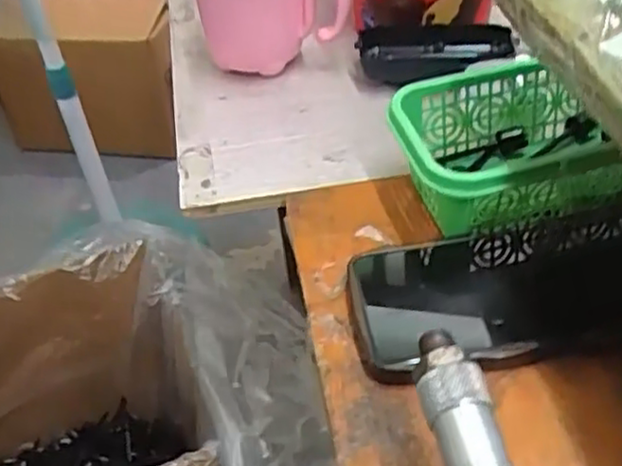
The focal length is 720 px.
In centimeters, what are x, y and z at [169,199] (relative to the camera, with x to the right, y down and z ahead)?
(-31.1, -7.3, 157.3)

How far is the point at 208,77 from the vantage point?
544 millimetres

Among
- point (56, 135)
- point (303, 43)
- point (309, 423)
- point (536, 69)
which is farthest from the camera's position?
point (56, 135)

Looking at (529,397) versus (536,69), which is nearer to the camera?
(529,397)

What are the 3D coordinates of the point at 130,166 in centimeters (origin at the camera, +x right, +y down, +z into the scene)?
(-40.4, -14.8, 159.5)

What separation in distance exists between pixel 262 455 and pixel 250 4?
0.332 m

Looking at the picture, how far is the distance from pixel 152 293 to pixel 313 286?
409 millimetres

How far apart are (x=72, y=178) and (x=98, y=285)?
3.145ft

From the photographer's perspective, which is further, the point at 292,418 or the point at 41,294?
the point at 41,294

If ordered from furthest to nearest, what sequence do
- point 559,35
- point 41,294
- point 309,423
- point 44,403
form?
point 44,403 → point 41,294 → point 309,423 → point 559,35

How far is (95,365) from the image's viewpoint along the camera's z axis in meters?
0.872

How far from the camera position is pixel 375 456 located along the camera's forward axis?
0.308m

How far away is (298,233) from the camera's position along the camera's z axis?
41.3 cm

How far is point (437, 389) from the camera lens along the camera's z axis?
24.5 cm

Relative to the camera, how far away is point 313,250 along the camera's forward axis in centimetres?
40.3

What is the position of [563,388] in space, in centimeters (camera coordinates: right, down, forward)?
(11.5, 7.1, 32.8)

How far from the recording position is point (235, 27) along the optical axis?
52.8 cm

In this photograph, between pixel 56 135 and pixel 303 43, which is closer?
pixel 303 43

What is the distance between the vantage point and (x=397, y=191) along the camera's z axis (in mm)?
430

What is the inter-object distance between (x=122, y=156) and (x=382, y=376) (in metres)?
1.386

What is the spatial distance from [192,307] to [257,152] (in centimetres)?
28.7

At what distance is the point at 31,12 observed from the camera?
1.082 m

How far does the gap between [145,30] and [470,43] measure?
1.160 meters
